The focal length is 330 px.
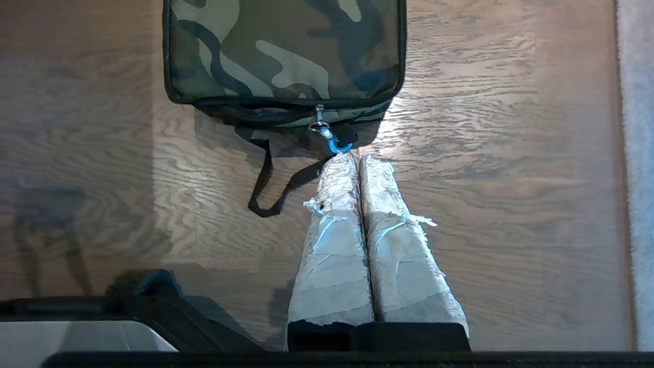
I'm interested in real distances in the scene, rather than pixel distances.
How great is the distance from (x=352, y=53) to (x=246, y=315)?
0.474 meters

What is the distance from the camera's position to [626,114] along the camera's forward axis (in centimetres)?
57.1

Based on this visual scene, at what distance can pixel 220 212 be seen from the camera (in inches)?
23.61

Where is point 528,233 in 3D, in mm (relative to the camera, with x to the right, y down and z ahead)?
(350, 81, 578)

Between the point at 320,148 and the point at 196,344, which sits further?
the point at 320,148

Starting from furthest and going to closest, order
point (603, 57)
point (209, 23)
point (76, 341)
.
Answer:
point (603, 57) > point (209, 23) > point (76, 341)

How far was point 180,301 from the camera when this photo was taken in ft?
1.379

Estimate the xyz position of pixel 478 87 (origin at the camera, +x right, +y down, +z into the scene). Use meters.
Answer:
(0.264, -0.176, 0.582)

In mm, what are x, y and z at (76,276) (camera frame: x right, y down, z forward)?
(-471, 165, 610)

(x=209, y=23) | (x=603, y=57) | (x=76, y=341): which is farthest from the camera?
(x=603, y=57)

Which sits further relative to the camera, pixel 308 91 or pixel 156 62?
pixel 156 62

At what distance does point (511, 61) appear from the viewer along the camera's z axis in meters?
0.580

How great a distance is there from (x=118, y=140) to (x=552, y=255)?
2.660 ft

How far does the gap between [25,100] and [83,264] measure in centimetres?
32.8

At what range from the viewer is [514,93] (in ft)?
1.901

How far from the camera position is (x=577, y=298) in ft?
1.883

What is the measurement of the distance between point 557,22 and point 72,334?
0.842 m

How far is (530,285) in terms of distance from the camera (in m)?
0.576

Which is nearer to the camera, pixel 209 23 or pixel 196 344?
pixel 196 344

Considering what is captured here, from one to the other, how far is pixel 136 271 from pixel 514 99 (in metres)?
0.749

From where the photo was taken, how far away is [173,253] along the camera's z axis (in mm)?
603

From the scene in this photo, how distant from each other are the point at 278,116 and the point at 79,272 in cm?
49.9

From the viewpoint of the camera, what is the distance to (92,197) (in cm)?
61.0
